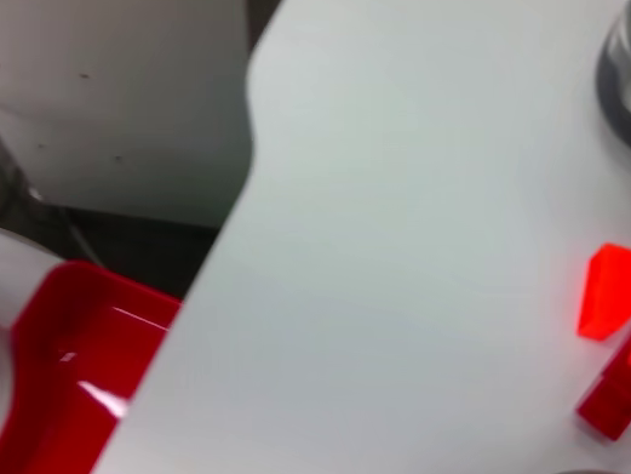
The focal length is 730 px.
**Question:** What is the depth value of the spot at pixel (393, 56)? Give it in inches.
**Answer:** 12.5 inches

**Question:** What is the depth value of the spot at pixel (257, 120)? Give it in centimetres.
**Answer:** 30.2 centimetres

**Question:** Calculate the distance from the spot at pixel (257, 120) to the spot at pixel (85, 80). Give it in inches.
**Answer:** 20.6 inches

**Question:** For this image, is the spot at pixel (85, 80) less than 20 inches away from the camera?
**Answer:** No

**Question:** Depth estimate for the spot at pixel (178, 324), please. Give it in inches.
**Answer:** 10.4 inches

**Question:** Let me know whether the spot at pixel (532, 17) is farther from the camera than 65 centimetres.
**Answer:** No

